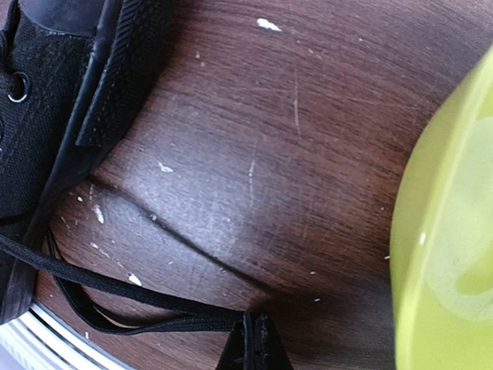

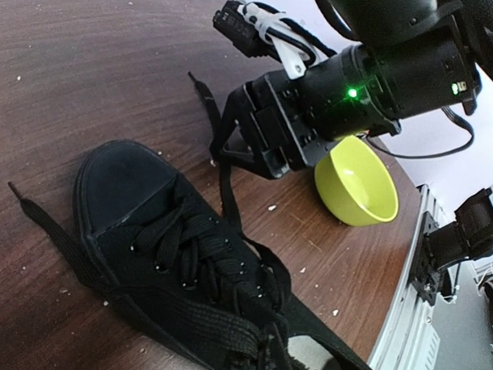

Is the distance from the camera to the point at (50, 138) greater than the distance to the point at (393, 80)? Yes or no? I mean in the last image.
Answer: yes
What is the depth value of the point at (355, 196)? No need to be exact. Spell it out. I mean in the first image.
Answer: eight centimetres
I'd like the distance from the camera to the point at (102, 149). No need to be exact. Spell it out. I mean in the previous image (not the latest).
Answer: eight centimetres
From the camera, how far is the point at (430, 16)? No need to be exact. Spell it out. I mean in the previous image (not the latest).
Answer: seven centimetres
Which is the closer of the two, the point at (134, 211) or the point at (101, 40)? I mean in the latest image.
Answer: the point at (134, 211)
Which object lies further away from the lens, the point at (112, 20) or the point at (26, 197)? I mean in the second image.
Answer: the point at (112, 20)
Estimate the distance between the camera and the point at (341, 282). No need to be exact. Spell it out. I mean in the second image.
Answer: twenty-five centimetres
